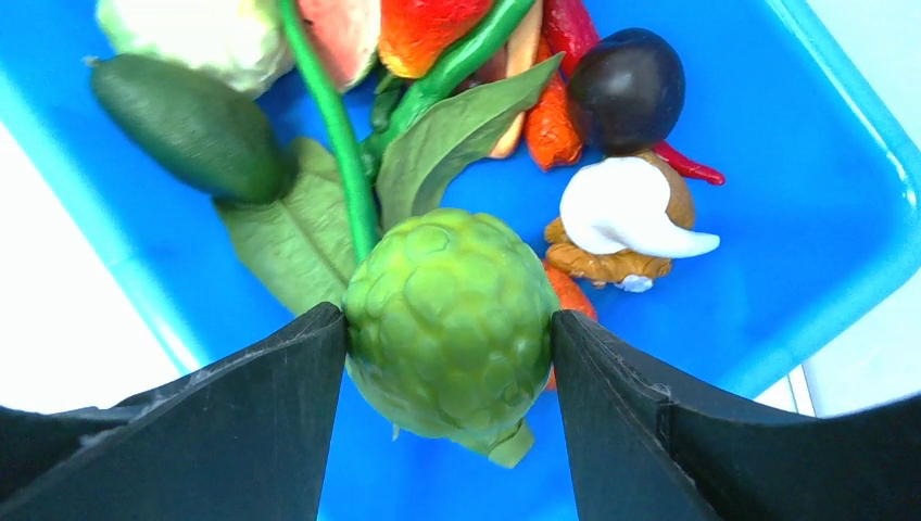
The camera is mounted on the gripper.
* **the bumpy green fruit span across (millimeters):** 60
